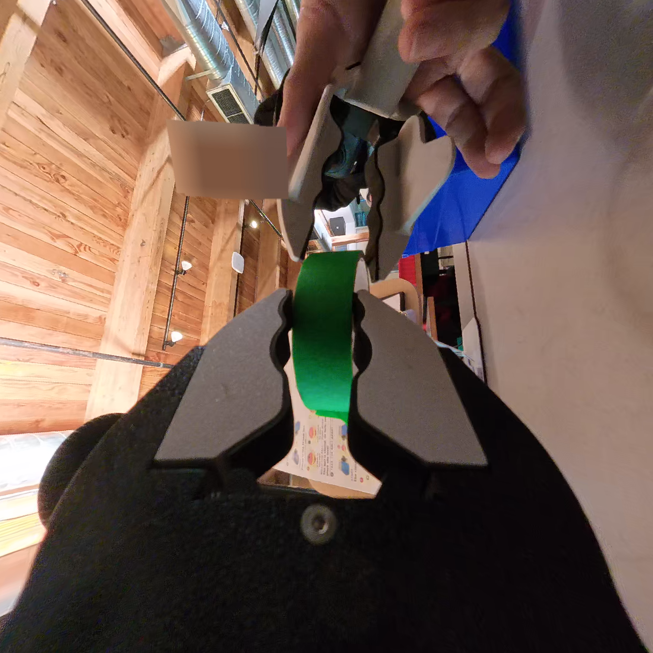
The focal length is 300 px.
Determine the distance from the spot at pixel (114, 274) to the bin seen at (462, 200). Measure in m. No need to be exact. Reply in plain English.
Straight-line distance, the spot at pixel (114, 274) to the bin seen at (462, 200): 3.3m.
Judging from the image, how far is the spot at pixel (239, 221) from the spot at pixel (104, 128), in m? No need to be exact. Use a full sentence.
The spot at pixel (104, 128) lies at a distance from the spot at pixel (239, 221) of about 1.7m.
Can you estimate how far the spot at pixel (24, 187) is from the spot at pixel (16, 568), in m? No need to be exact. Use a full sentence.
The distance from the spot at pixel (16, 568) to the spot at pixel (24, 187) is 2.4m.
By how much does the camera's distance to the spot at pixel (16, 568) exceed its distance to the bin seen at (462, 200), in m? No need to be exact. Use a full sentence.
The depth gap between the bin seen at (462, 200) and the farther spot at pixel (16, 568) is 1.3m.
